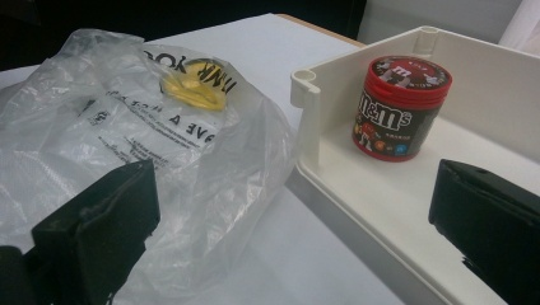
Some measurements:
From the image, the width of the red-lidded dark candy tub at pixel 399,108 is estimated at 6 cm.
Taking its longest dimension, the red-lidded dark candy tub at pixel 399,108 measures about 9 cm.
